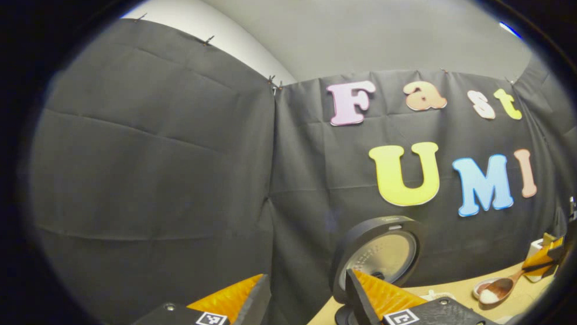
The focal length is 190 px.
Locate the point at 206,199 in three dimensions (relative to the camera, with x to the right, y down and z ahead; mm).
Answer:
(-347, 169, 713)

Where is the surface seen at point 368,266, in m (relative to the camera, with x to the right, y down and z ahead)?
(0.190, 0.282, 0.355)

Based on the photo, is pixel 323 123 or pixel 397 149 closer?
pixel 397 149

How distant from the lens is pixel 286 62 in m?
3.228

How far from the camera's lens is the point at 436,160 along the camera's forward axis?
0.738m

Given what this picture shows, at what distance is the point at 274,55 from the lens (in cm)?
306.9

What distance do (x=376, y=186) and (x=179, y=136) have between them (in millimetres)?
936

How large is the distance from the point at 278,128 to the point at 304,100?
313 mm

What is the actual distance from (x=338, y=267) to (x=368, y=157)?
73.7 cm

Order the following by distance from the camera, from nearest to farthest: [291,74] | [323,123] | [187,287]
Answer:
[187,287]
[323,123]
[291,74]

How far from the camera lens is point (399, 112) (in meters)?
0.937

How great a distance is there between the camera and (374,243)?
0.347 m

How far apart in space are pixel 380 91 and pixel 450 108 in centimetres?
49.3

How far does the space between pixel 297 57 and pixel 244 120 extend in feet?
9.397

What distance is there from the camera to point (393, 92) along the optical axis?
1011 millimetres

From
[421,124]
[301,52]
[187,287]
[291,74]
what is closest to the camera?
[187,287]

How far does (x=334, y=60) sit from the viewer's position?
2885 millimetres

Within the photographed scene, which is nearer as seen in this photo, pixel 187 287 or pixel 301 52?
pixel 187 287

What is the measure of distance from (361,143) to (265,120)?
636 mm

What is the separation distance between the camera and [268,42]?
272.7 cm

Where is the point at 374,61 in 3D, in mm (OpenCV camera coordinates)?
(1432, -2072, 2594)

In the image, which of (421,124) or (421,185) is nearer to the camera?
(421,185)

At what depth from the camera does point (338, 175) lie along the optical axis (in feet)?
3.136
